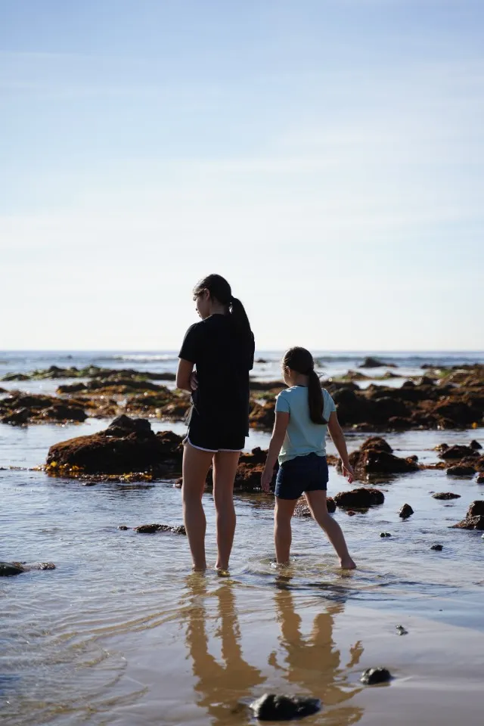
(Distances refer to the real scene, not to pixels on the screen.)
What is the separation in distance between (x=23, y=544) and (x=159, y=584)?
5.82ft

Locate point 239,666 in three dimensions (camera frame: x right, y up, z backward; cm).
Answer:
(-1, -144, -398)

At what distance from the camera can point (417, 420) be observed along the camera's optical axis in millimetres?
19328

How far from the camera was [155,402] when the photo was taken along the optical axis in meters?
26.4

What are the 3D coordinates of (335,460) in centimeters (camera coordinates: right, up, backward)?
(139, -145, -1244)

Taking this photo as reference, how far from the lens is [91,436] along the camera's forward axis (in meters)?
12.0

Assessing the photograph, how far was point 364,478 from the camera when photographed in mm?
10883

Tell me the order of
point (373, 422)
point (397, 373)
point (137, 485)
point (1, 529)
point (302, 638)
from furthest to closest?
1. point (397, 373)
2. point (373, 422)
3. point (137, 485)
4. point (1, 529)
5. point (302, 638)

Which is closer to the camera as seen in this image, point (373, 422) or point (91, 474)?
point (91, 474)

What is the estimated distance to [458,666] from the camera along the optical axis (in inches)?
154

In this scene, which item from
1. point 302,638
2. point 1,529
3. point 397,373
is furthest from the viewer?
point 397,373

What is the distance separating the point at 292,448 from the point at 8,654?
265 centimetres

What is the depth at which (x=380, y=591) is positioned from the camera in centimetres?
542

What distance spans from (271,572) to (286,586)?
1.40ft

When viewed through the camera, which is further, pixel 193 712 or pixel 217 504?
pixel 217 504

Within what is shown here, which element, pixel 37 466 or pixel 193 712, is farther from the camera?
pixel 37 466

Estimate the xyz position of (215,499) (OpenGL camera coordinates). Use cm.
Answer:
(-19, -100, -616)

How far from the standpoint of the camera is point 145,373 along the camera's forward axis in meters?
50.3

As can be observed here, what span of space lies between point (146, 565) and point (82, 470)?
537cm

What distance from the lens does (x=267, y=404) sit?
20.4 meters

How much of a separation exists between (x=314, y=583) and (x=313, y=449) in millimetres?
1002

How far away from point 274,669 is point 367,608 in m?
1.21

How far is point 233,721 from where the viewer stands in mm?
3352
